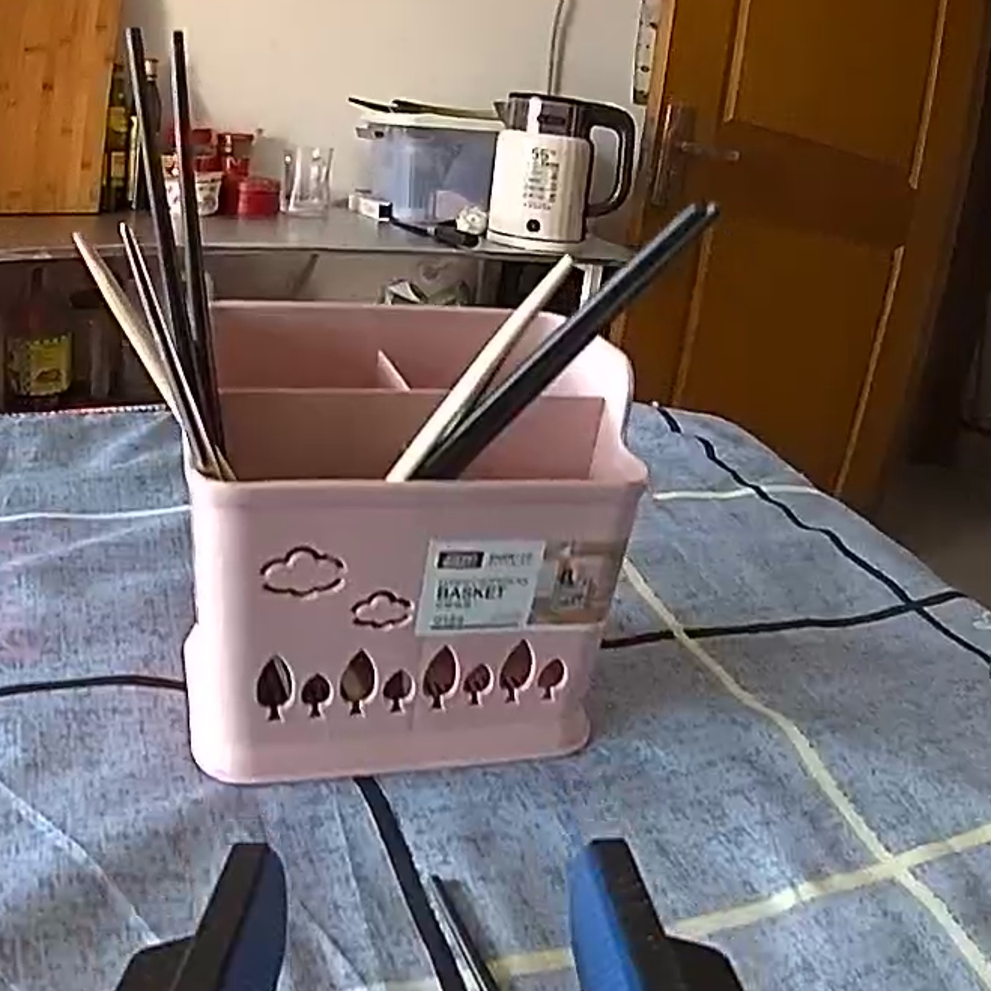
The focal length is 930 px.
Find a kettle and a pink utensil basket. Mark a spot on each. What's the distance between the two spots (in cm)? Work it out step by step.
Kettle: at (540, 200), depth ≈ 124.4 cm
Pink utensil basket: at (373, 629), depth ≈ 29.6 cm
Offset in the image plane ≈ 65.2 cm
Depth offset = 124.4 - 29.6 = 94.8 cm
Distance = sqrt(offset in the image plane^2 + depth offset^2) = sqrt(65.2^2 + 94.8^2) = 115.1 cm
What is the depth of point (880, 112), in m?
1.411
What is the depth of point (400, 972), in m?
0.249
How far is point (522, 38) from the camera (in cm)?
149.5
